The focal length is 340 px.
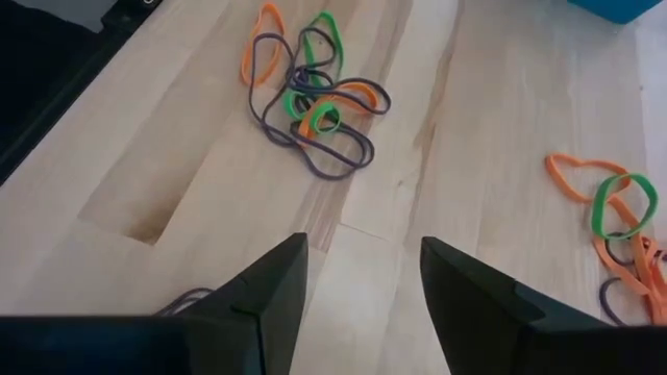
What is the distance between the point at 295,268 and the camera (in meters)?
0.08

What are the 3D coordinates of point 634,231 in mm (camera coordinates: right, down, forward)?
(220, 31, 246)

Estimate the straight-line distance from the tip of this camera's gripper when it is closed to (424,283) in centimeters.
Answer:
2.1

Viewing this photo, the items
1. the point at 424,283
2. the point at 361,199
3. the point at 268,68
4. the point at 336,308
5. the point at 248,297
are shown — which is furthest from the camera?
the point at 268,68

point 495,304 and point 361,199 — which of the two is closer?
point 495,304

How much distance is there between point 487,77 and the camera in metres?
0.29

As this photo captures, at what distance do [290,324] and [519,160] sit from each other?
244 mm

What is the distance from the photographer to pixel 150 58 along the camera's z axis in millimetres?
235

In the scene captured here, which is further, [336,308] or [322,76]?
[322,76]

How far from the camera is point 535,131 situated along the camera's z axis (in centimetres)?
27.7

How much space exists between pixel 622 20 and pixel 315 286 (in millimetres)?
422

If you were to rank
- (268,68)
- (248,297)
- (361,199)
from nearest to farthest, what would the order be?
(248,297) < (361,199) < (268,68)

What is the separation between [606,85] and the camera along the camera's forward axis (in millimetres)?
315

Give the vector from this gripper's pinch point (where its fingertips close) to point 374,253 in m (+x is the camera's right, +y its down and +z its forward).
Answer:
(0.014, 0.022, 0.103)

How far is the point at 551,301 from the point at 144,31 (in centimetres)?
28.7

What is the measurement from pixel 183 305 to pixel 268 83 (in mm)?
156

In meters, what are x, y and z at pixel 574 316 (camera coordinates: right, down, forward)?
(0.043, 0.023, 0.060)

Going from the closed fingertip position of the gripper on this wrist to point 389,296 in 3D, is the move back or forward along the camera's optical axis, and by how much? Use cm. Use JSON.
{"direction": "forward", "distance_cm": 9.4}

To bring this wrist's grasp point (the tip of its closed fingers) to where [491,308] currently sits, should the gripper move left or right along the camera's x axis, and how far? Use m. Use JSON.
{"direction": "right", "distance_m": 0.021}

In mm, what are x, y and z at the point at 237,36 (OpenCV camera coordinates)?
(-74, -116, 256)

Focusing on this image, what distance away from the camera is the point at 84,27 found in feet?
0.77

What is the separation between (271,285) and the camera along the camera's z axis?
0.07m

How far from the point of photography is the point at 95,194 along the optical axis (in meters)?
0.19

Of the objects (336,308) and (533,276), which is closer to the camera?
(336,308)

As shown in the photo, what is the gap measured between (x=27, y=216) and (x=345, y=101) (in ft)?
0.67

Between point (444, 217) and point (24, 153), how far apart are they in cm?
26.1

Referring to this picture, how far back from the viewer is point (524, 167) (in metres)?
0.26
